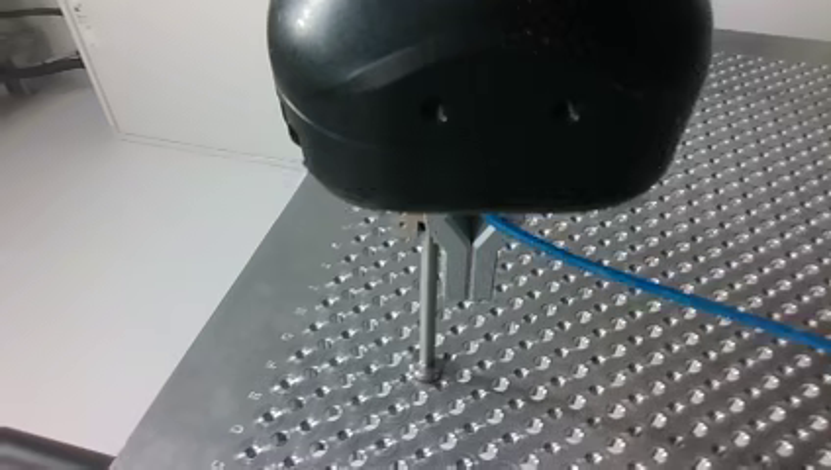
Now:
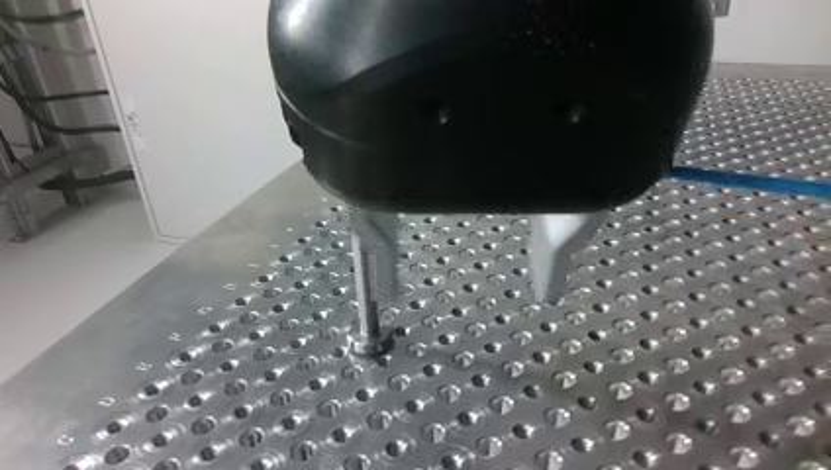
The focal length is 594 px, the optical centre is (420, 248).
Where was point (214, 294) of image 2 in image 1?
[290, 319]
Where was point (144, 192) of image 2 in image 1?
[98, 87]
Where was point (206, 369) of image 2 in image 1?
[305, 395]
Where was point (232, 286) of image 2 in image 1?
[302, 311]
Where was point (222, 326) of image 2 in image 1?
[306, 353]
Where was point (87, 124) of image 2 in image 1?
[21, 7]
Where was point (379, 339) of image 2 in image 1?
[435, 369]
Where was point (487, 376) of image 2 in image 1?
[520, 400]
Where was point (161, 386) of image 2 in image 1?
[275, 413]
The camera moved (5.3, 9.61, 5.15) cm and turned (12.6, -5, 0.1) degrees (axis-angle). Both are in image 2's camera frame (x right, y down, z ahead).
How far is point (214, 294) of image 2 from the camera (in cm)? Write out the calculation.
In image 1: (290, 319)
Lens distortion: small
Without the rotation = (290, 319) rotated by (-12.6, 5, -0.1) degrees = (339, 455)
Shift in y = 455 - 294 = 161 px
Pixels from centre = 455 - 248 = 207 px
Depth = (focal length * move down - pixels from centre * move ahead) / shift = (594 * 9.61 - 207 * 5.15) / 161 = (5708.34 - 1066.05) / 161 = 4642.29 / 161 = 28.8 cm
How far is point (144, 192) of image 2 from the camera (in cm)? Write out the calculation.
In image 1: (98, 87)
Lens distortion: small
Without the rotation = (98, 87) rotated by (-12.6, 5, -0.1) degrees = (171, 226)
Shift in y = 226 - 192 = 34 px
Pixels from centre = 226 - 248 = -22 px
Depth = (focal length * move down - pixels from centre * move ahead) / shift = (594 * 9.61 - (-22) * 5.15) / 34 = (5708.34 - (-113.3)) / 34 = 5821.64 / 34 = 171.2 cm
